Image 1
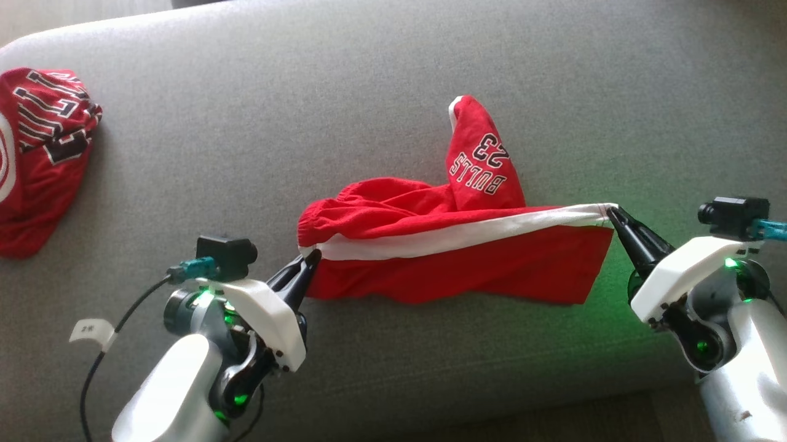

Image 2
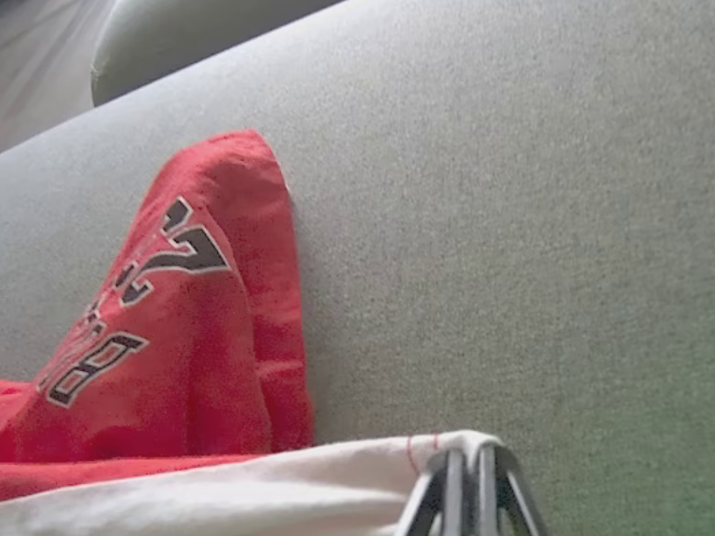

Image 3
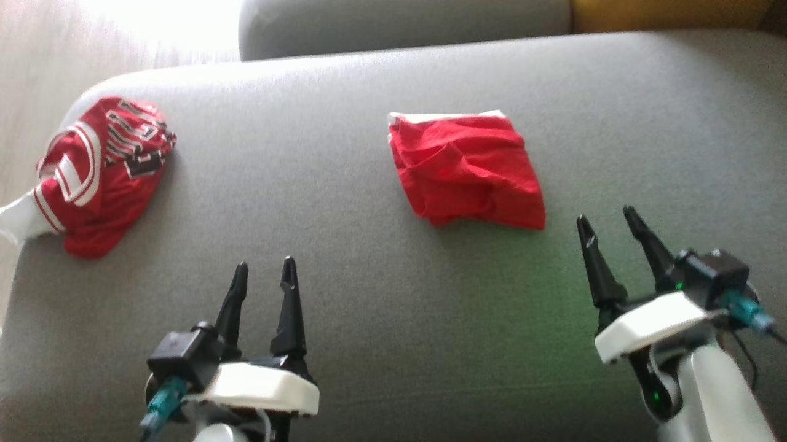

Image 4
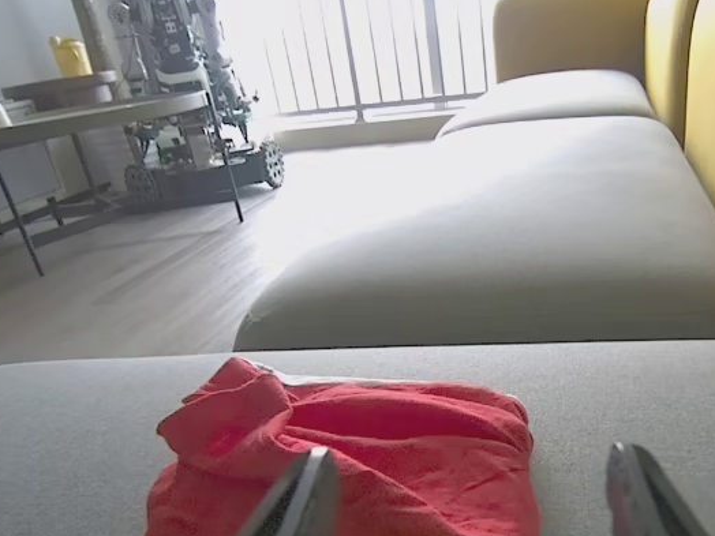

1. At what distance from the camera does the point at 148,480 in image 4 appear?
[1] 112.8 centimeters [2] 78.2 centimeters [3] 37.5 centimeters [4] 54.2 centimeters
[3]
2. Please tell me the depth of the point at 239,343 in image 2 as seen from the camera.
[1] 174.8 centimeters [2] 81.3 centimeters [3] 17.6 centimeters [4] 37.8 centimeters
[3]
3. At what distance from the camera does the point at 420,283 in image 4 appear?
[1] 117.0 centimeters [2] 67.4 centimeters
[2]
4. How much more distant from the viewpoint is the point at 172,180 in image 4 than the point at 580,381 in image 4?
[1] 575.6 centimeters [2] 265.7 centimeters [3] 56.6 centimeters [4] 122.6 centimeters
[2]
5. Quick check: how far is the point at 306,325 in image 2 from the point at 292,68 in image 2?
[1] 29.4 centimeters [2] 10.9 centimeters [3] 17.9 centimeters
[3]
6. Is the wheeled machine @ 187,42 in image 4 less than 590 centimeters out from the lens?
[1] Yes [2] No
[1]
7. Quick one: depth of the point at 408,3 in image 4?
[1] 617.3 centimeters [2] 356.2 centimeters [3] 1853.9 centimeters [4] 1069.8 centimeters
[2]
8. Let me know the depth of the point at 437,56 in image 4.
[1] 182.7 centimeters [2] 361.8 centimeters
[2]
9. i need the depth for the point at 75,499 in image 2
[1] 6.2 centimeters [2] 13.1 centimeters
[2]
